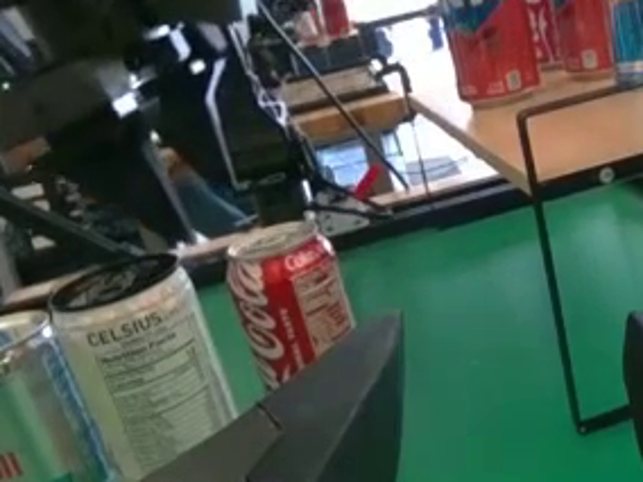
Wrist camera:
Has the spot at pixel <379, 449> got more than 12 centimeters of space between it and the camera? -> No.
If I'm looking through this camera, how far away is the spot at pixel <616, 340>? Reply in plain English. -> 48.3 centimeters, roughly.
In this photo, does the spot at pixel <614, 381> lie less than 30 centimeters from the point the shot was taken from? -> No.
Find the distance between the spot at pixel <186, 5> and the camera. Reply in plain English. -> Maybe 39.4 centimeters.
Not the pixel distance, the real one: how far is the spot at pixel <616, 340> from the spot at pixel <186, 5>? Reply in plain English. -> Just about 34.2 centimeters.
Estimate the camera's range to the spot at pixel <449, 259>. Reply in plain English. -> That's 72.8 centimeters.
